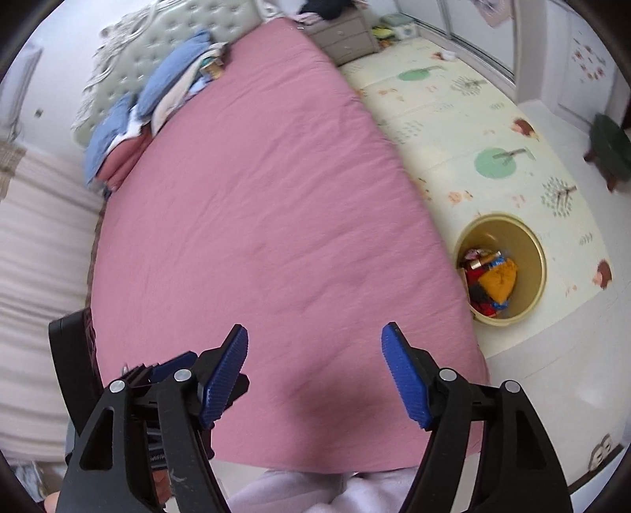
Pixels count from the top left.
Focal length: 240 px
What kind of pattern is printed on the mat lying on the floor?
It has a pattern of trees, plants and small hedgehog-like animals.

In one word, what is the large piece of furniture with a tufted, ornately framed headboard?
Bed

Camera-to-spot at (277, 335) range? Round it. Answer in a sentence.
It's about 0.41 m away.

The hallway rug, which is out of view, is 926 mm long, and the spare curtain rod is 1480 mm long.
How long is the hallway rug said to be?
926 mm

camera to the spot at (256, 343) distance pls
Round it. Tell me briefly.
Around 0.42 m.

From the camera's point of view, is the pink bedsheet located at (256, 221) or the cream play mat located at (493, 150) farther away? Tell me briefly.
The cream play mat, I'd say.

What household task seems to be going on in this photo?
Someone seems to be making or tidying a bed using a hand-held gripper.

